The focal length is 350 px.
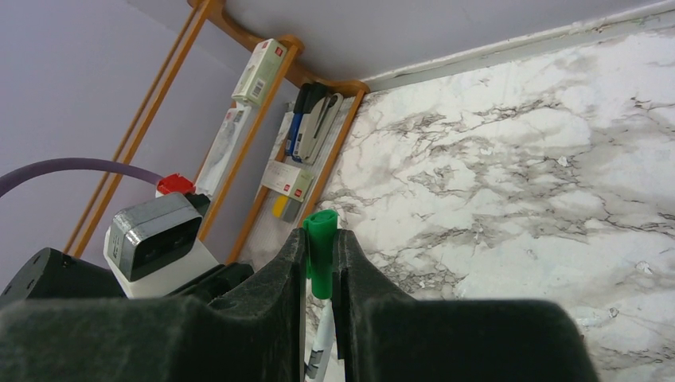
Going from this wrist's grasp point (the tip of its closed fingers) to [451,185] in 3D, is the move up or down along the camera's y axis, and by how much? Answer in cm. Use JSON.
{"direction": "up", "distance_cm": 2.9}

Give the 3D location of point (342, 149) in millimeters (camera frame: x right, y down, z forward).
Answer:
(5, -79, 618)

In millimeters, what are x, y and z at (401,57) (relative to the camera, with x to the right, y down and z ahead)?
(102, -224, 569)

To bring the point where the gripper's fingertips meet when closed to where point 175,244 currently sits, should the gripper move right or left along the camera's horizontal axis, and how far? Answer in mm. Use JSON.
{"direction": "left", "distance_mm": 92}

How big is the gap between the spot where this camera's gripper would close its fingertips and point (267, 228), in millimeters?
561

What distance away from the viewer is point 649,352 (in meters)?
0.265

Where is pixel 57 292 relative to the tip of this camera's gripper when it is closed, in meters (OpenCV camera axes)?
(-0.171, 0.044, 0.066)

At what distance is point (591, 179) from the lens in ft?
1.096

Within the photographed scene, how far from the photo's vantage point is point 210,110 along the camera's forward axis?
2.419 feet

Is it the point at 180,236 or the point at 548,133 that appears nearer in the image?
the point at 180,236

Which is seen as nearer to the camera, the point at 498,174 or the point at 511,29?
the point at 498,174

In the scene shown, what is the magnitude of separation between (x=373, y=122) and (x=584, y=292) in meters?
0.387

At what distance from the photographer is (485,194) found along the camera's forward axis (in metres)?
0.404

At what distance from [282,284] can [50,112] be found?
0.680m

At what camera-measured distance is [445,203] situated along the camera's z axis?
437mm

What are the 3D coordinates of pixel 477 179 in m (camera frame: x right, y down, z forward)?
(0.167, -0.017, 0.418)

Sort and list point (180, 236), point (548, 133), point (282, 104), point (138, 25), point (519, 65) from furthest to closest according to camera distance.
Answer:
point (282, 104) → point (138, 25) → point (519, 65) → point (548, 133) → point (180, 236)

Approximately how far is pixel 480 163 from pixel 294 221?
0.339 m

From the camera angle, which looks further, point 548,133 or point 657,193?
point 548,133

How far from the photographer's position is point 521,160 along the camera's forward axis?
0.390 metres

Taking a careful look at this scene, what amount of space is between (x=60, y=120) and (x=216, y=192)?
29.0 cm

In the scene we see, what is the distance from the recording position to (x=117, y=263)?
0.621 ft

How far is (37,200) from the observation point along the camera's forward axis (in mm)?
553

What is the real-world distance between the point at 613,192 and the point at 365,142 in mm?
351

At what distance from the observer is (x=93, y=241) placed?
59.7cm

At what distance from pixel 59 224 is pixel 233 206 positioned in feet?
0.955

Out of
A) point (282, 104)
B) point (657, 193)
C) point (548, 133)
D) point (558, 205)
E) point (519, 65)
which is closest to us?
point (657, 193)
